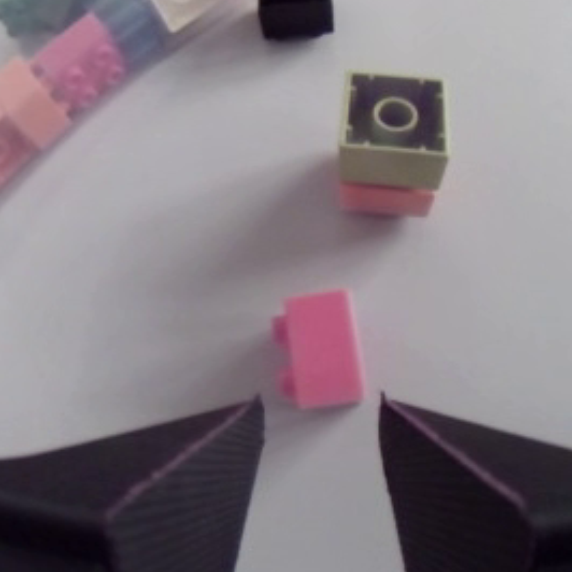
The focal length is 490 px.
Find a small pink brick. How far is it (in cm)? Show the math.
Position in the image: (366, 198)
Endpoints: (341, 197), (431, 204)
Size in the image = sqrt((431 - 341)**2 + (204 - 197)**2) = 90 px
Actual size ~ 3.0 cm
Distance from the camera = focal length * actual size / size in the image = 490 * 3.0 / 90 = 16.3 cm
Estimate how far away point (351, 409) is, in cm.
15.9
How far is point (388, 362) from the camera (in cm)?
16.3
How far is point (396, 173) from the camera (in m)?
0.14
